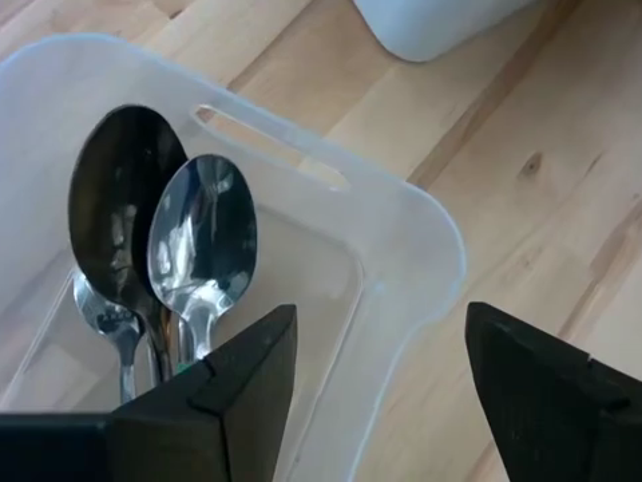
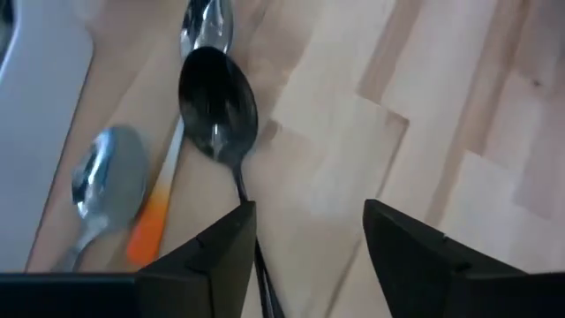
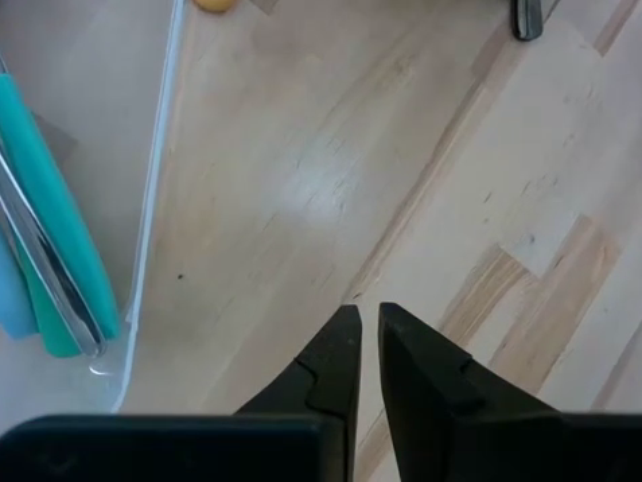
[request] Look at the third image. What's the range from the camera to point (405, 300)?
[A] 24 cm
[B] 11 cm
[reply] A
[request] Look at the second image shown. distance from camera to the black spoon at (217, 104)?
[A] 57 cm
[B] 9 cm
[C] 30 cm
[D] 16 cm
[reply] D
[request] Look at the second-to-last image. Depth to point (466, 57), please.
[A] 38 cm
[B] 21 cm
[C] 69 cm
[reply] B
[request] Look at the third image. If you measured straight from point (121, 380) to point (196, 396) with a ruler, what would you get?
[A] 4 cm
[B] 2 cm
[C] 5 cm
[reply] A
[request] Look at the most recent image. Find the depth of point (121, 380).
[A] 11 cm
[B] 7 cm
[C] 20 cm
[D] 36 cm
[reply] C
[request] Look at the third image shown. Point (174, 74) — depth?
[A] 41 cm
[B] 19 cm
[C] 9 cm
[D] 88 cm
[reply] B
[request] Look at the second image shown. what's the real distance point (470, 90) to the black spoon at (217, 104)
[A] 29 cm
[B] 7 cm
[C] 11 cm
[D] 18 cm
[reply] D
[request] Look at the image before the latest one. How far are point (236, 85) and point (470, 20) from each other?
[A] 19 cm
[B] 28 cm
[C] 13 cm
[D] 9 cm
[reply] A
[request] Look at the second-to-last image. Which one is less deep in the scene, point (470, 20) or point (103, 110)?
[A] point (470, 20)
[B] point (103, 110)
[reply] B
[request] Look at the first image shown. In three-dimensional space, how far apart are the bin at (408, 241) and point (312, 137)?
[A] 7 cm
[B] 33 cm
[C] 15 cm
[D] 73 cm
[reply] A
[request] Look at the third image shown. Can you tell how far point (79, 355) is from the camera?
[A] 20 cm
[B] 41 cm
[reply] A
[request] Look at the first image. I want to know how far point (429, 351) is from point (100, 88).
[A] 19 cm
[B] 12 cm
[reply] A
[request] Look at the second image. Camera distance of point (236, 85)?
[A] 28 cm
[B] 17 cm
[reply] B
